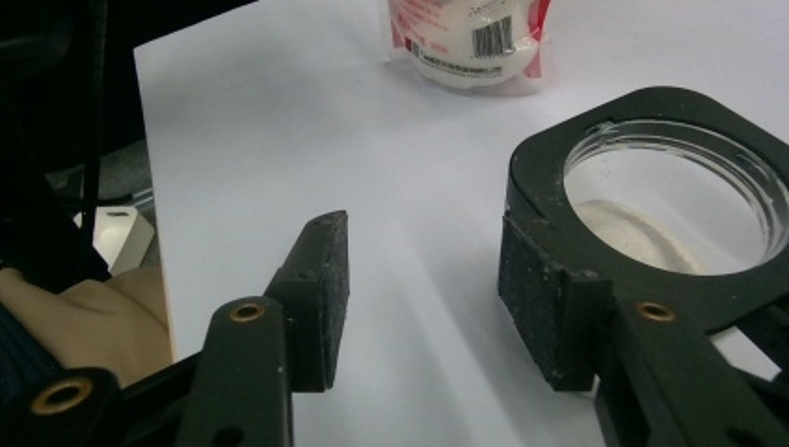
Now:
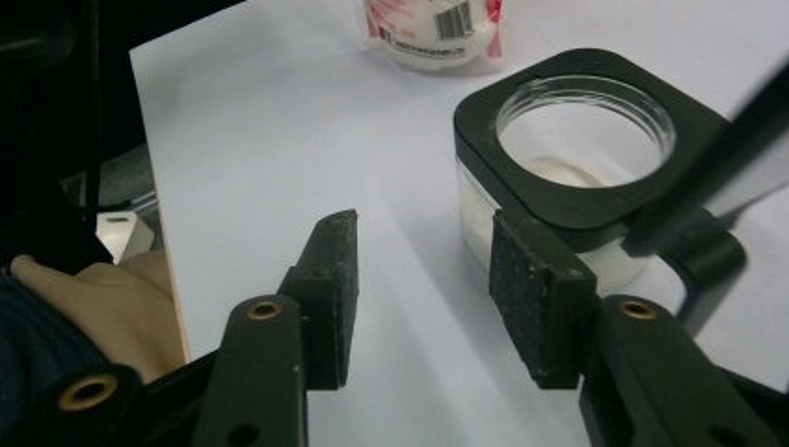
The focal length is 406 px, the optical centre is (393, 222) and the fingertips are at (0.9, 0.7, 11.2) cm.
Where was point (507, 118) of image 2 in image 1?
[570, 165]
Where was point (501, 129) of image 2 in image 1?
[564, 180]
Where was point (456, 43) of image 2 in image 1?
[494, 62]
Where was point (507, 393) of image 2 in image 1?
out of view
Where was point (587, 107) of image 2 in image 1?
[664, 155]
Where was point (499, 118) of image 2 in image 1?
[565, 168]
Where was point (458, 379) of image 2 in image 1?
out of view
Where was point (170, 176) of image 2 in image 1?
[169, 190]
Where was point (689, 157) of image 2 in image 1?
out of view
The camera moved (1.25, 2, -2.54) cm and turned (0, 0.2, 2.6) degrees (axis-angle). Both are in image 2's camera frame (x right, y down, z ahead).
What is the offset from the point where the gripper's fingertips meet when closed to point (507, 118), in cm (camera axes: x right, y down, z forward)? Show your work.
Match in image 1: (570, 165)
Lens distortion: small
Corrected for the turn = (570, 165) rotated by (0, -0.2, -2.6) degrees = (566, 157)
Disparity in x = 566 - 507 = 59 px
Pixels from centre = 566 - 393 = 173 px
Depth = (focal length × move right - pixels from centre × move ahead) / disparity = (406 × 1.25 - 173 × (-2.54)) / 59 = (507.5 - (-439.42)) / 59 = 946.92 / 59 = 16.0 cm
Right of the camera = (x - centre x) × depth / focal length = (507 - 393) × 16.0 / 406 = 4.5 cm
Down from the camera = (y - centre y) × depth / focal length = (118 - 222) × 16.0 / 406 = -4.1 cm
From the fingertips = (right, down, depth) - fingertips = (4.5, -4.1, 16.0) - (0.9, 0.7, 11.2) = (3.6, -4.8, 4.8) cm
Between the fingers? no
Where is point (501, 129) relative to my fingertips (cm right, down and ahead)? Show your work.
Match in image 1: (564, 180)
Lens distortion: small
Corrected for the turn = (564, 180) rotated by (0, -0.2, -2.6) degrees = (560, 172)
Disparity in x = 560 - 501 = 59 px
Pixels from centre = 560 - 393 = 167 px
Depth = (focal length × move right - pixels from centre × move ahead) / disparity = (406 × 1.25 - 167 × (-2.54)) / 59 = (507.5 - (-424.18)) / 59 = 931.68 / 59 = 15.8 cm
Right of the camera = (x - centre x) × depth / focal length = (501 - 393) × 15.8 / 406 = 4.2 cm
Down from the camera = (y - centre y) × depth / focal length = (129 - 222) × 15.8 / 406 = -3.6 cm
From the fingertips = (right, down, depth) - fingertips = (4.2, -3.6, 15.8) - (0.9, 0.7, 11.2) = (3.3, -4.3, 4.6) cm
Between the fingers? no
